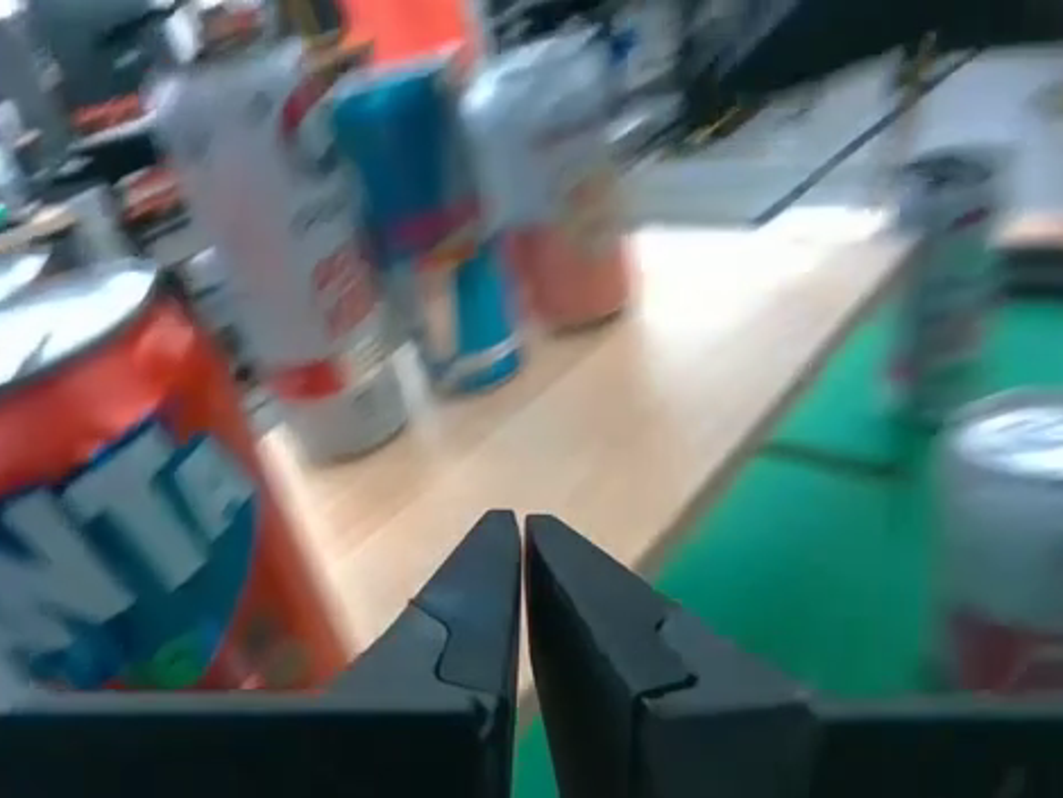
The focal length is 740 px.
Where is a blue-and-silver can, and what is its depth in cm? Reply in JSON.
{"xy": [404, 143], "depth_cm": 27.2}
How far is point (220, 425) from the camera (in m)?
0.130
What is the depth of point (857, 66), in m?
0.143
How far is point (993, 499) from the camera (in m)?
0.251
